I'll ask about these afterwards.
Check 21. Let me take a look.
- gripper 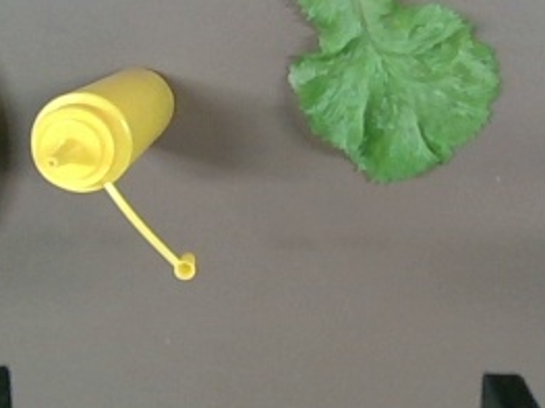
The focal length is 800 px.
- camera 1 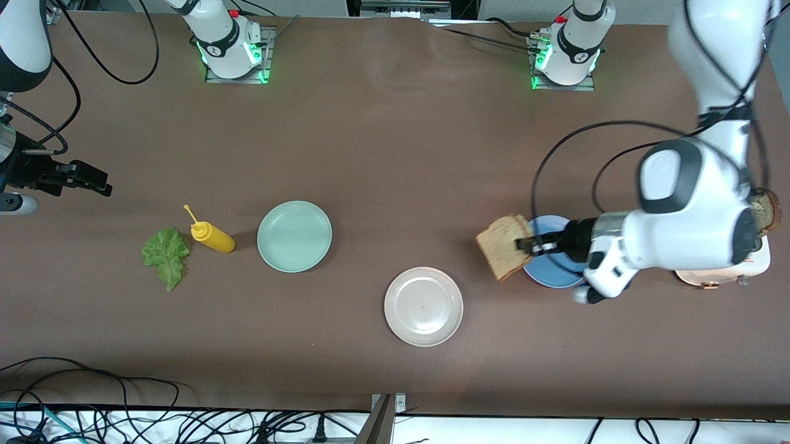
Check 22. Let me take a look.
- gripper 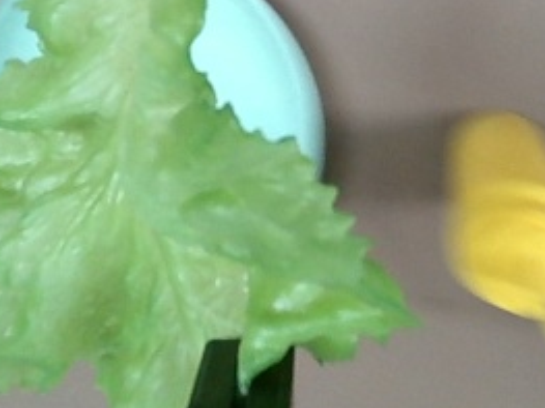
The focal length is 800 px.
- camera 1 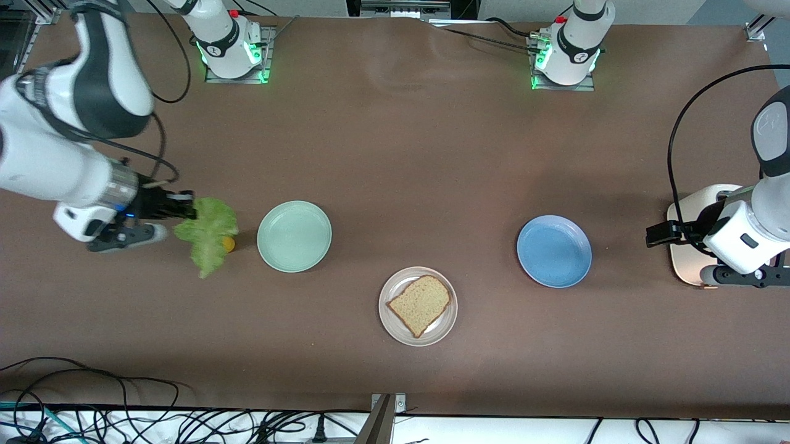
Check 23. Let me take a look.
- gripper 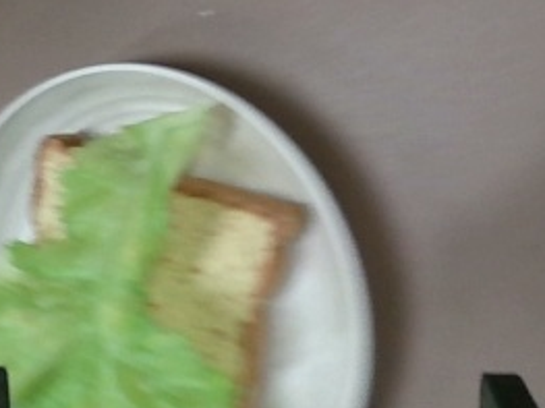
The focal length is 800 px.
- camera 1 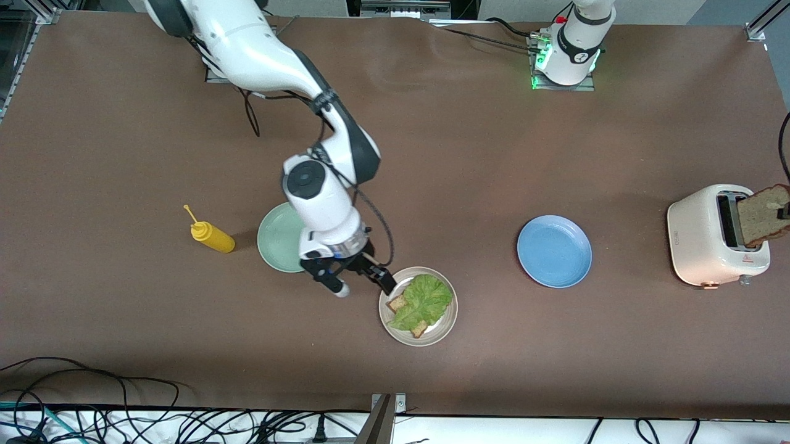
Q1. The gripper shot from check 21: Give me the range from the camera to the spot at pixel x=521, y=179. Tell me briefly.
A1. Approximately 51.0 cm.

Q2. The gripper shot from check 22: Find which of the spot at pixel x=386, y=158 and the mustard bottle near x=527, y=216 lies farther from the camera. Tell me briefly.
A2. Probably the spot at pixel x=386, y=158.

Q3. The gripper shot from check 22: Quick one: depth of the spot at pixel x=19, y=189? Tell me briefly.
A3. It's roughly 17.0 cm from the lens.

